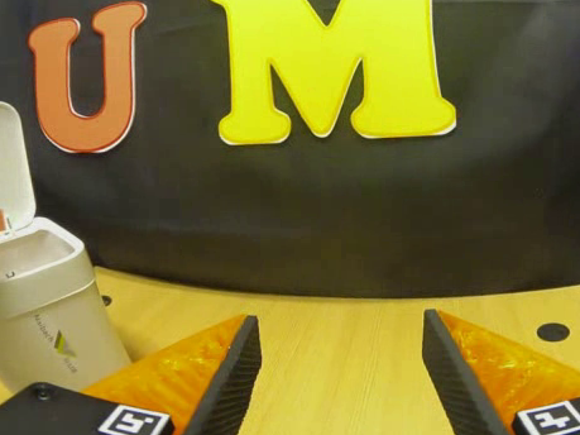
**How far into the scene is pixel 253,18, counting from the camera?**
54.5 centimeters

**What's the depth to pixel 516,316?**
58.0 centimeters

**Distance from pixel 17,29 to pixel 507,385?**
106.1 centimeters

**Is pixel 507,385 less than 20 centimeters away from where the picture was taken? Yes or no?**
Yes

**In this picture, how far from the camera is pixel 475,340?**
12.4 centimeters

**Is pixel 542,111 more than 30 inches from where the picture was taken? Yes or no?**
No

